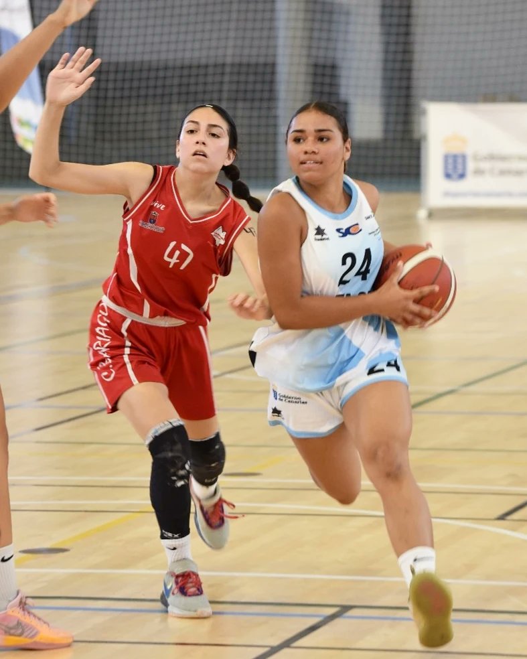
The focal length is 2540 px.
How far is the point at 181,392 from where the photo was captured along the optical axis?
28.2ft

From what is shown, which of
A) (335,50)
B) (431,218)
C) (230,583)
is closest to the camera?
(230,583)

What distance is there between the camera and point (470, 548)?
28.7ft

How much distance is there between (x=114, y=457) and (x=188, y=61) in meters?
31.0

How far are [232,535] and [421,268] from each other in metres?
2.14

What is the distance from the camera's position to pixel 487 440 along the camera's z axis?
12108 millimetres

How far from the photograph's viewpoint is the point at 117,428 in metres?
13.0

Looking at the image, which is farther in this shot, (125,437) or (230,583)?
(125,437)

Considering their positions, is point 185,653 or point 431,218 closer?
point 185,653

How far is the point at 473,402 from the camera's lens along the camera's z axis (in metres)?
13.8

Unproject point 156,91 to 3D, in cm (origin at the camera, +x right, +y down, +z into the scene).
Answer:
(-184, -408, 4346)

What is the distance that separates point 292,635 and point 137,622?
1.86 ft

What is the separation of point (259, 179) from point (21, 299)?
22.5m

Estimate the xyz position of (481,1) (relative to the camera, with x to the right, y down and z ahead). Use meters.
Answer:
(3.45, -5.20, 40.22)

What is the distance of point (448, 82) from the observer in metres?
42.1

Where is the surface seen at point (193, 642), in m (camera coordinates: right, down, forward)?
(-0.20, 0.88, 7.10)

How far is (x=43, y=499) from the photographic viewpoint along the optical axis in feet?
33.7

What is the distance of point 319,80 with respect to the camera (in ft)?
138

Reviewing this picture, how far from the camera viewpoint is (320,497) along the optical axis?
33.7ft

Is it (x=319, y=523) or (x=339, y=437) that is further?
(x=319, y=523)

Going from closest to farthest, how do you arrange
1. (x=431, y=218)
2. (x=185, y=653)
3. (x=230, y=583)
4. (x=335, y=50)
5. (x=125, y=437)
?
(x=185, y=653) → (x=230, y=583) → (x=125, y=437) → (x=431, y=218) → (x=335, y=50)

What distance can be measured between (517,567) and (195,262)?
1449mm

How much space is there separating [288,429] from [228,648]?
974mm
